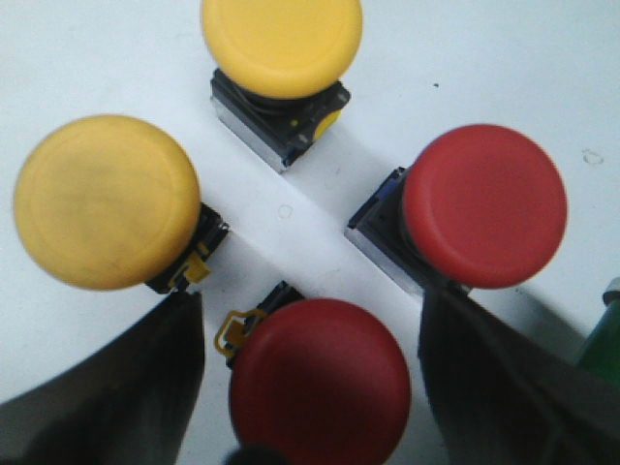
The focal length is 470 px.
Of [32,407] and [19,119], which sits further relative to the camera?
[19,119]

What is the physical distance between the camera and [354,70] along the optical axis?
0.192 metres

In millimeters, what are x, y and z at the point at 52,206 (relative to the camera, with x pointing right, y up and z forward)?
(-53, 1, 99)

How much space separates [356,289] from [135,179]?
0.331 ft

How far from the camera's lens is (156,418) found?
0.088 m

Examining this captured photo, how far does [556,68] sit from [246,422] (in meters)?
0.188

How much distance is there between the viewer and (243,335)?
5.34 inches

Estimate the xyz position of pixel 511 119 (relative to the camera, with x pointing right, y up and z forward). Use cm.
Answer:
(8.2, 3.7, 19.6)

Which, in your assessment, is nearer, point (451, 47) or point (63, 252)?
point (63, 252)

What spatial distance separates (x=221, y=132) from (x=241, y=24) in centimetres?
7.7

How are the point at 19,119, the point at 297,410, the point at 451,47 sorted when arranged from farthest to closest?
the point at 451,47 > the point at 19,119 > the point at 297,410

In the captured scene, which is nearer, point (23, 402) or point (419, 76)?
point (23, 402)

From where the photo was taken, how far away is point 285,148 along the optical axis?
5.95 inches

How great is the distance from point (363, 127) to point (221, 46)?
0.296ft

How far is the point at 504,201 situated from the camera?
10.9cm

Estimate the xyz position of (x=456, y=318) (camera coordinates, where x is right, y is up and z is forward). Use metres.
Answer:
(0.032, -0.023, 0.104)

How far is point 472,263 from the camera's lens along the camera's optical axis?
0.107 metres

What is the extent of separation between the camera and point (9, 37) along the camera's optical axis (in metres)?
0.179

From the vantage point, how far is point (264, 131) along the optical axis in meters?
0.150

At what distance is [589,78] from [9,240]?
0.236 m

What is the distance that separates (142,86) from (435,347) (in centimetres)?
14.1

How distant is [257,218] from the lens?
179 millimetres

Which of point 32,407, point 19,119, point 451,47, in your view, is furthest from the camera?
point 451,47
